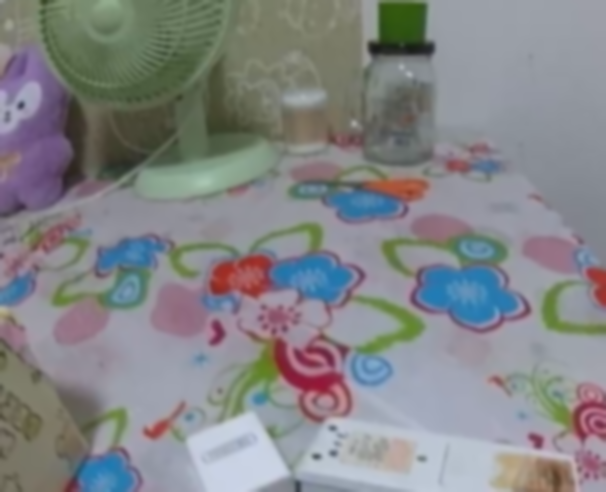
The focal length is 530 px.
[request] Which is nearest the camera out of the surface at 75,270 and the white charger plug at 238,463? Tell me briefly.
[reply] The white charger plug at 238,463, it seems.
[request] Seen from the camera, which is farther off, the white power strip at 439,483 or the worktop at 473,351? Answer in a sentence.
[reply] My answer is the worktop.
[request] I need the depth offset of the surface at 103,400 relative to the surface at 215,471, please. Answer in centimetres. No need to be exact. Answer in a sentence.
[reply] The surface at 103,400 sits 8cm further back.
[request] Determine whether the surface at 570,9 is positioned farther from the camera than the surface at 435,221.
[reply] yep
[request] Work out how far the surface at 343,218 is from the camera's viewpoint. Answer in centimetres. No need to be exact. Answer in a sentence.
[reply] That's 47cm.
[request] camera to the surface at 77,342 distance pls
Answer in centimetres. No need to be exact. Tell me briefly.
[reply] Somewhere near 35cm.
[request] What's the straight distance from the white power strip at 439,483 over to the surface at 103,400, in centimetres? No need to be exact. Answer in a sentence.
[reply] I get 21cm.
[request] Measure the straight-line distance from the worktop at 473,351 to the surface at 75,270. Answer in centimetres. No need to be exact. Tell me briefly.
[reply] Close to 35cm.
